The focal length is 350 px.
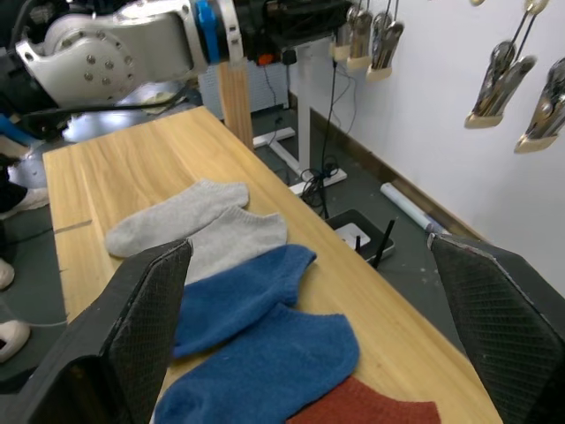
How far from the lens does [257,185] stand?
50.7 cm

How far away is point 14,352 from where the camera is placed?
1.053m

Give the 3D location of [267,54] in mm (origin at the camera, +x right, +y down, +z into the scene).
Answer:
(-12, -135, 305)

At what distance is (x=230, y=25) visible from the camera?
10.70 inches

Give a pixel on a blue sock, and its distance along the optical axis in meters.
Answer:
(264,362), 0.288 meters

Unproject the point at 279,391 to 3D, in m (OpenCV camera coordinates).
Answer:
(-0.001, 0.149, 0.273)

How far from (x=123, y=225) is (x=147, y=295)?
0.422m

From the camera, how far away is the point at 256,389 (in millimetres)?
271

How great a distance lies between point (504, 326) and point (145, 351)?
0.075 metres

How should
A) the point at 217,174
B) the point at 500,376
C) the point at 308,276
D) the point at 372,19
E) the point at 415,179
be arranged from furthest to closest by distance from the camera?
the point at 415,179 > the point at 217,174 > the point at 308,276 > the point at 372,19 > the point at 500,376

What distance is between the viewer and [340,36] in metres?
0.299

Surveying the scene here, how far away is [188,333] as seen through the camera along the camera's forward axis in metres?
0.327

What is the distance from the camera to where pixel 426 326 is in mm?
318

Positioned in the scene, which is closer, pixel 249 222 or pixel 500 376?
pixel 500 376

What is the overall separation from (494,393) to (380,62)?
256mm

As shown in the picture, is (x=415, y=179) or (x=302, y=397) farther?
(x=415, y=179)

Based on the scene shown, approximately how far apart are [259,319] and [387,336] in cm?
12.0

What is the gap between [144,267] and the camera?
7.8 centimetres
